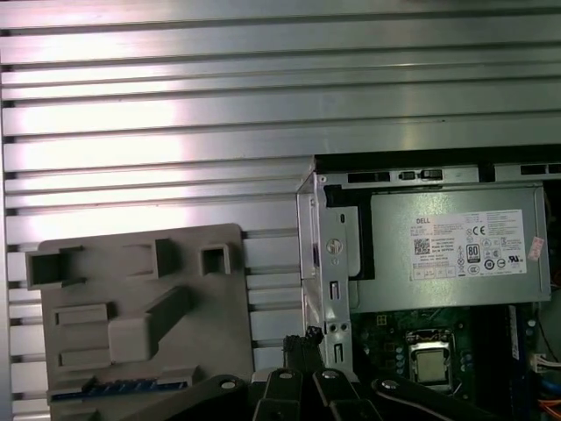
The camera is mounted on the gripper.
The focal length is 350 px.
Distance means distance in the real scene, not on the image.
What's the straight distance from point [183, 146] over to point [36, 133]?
~16.4 cm.
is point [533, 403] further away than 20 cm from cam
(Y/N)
Y.
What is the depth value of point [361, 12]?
~39.2 cm.
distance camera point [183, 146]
~38.3 cm.
